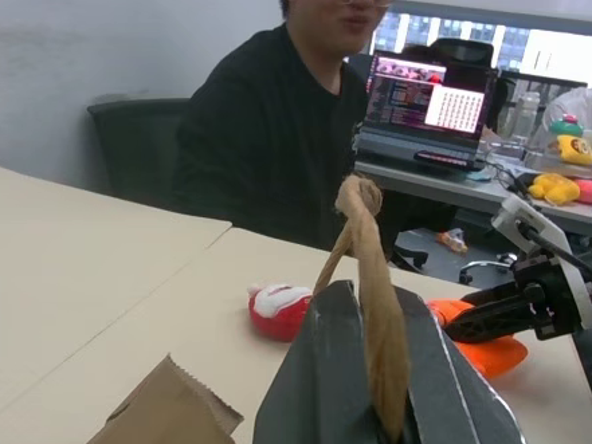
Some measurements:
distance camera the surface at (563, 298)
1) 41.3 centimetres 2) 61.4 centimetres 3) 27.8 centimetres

1) 41.3 centimetres

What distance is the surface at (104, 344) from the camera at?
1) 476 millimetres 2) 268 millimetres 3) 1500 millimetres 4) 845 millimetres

1) 476 millimetres

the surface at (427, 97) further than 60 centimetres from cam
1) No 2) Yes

2) Yes

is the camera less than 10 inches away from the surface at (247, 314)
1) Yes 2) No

2) No

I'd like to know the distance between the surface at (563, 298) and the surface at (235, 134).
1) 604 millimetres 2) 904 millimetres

1) 604 millimetres

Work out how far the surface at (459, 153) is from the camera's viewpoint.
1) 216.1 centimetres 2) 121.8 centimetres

2) 121.8 centimetres

